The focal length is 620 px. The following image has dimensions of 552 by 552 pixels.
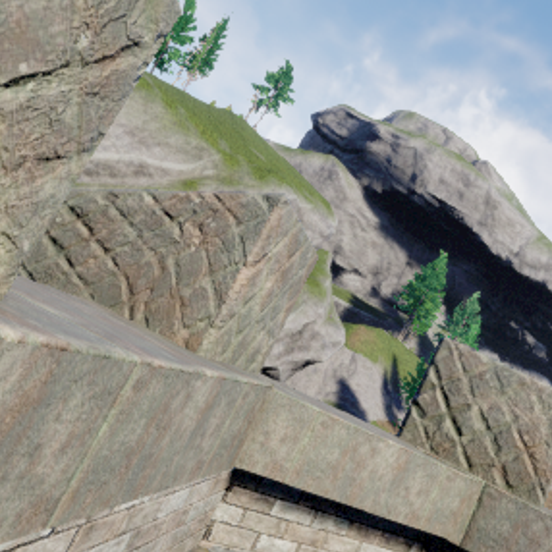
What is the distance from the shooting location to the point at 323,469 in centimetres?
413

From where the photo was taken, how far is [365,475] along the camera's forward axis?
432cm

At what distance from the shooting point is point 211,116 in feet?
157

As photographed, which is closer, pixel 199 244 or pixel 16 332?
pixel 16 332

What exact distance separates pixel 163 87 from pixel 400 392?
41777mm

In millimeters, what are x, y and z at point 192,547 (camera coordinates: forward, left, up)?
(3869, 461, -1594)

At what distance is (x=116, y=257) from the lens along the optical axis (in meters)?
3.55

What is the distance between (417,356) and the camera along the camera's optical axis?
7793 centimetres

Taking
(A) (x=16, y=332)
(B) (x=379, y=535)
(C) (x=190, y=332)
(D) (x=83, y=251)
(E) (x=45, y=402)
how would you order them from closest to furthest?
(A) (x=16, y=332) < (E) (x=45, y=402) < (C) (x=190, y=332) < (D) (x=83, y=251) < (B) (x=379, y=535)

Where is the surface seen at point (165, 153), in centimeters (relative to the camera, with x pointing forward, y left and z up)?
(3937, 660, 774)

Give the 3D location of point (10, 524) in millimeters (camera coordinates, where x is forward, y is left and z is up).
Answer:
(1719, 654, -622)

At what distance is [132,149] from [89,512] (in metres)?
37.7

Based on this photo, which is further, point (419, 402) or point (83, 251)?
point (419, 402)

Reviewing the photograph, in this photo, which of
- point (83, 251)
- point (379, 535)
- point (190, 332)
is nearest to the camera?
point (190, 332)

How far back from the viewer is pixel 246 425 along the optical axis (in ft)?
12.0

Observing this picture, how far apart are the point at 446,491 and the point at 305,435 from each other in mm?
1478

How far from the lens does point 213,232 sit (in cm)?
347

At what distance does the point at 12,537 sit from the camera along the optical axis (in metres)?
1.76

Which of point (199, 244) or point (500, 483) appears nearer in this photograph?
point (199, 244)

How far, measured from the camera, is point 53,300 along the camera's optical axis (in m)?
2.46

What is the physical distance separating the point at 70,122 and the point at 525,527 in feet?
15.3

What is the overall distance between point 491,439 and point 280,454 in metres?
2.31

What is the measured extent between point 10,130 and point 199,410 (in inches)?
61.4
